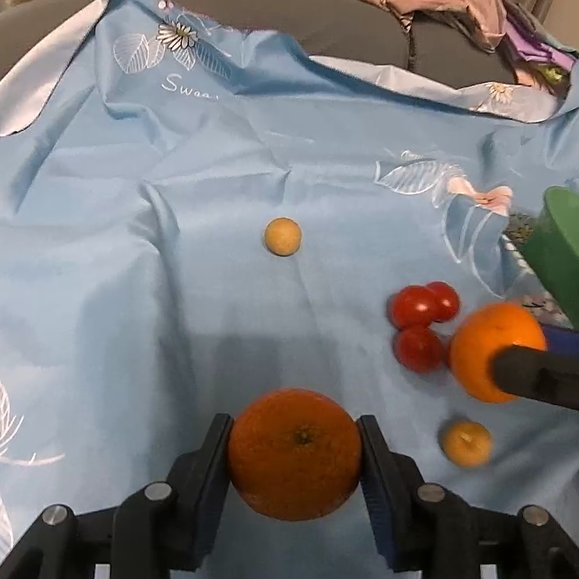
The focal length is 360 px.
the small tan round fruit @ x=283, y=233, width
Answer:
2.5 cm.
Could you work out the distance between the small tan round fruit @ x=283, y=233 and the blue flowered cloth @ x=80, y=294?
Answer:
13.9 cm.
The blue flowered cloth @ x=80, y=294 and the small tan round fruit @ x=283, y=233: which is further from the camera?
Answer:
The small tan round fruit.
